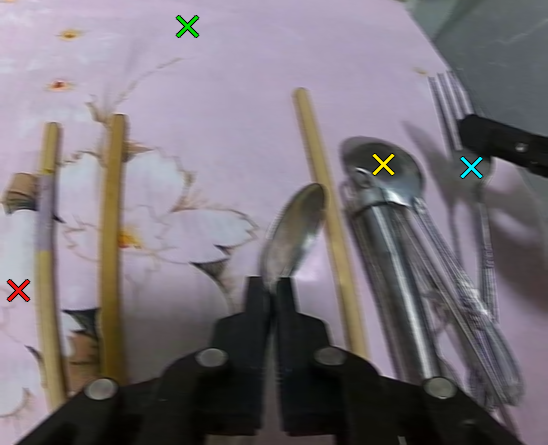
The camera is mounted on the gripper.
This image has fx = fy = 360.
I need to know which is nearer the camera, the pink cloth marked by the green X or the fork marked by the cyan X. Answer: the fork
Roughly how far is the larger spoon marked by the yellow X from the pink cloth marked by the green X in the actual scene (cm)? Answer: 14.9 cm
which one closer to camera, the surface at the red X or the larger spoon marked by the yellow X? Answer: the surface at the red X
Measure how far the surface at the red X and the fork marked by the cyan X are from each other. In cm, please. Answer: 21.5 cm
